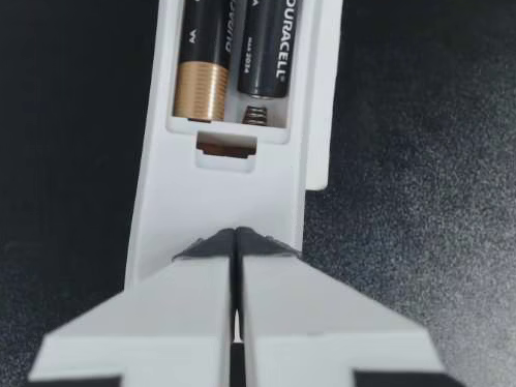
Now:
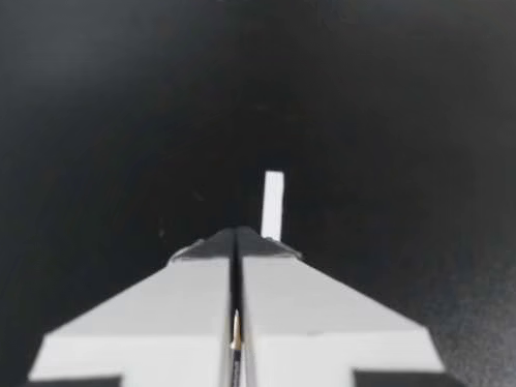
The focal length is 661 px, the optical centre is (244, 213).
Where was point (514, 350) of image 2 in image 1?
out of view
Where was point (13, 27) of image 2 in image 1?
out of view
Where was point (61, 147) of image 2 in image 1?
out of view
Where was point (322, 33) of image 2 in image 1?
out of view
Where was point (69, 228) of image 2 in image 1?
out of view
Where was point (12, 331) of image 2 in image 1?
out of view
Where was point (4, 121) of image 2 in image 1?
out of view
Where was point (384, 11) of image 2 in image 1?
out of view
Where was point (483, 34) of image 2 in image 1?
out of view
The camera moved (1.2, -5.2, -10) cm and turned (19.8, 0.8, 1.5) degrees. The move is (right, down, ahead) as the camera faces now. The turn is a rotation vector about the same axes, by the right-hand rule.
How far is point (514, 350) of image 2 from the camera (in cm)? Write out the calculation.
In image 1: out of view, so can't triangulate
Depth by eye ~ 31.8 cm
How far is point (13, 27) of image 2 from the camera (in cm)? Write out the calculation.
In image 1: out of view, so can't triangulate
Depth by eye ~ 37.9 cm
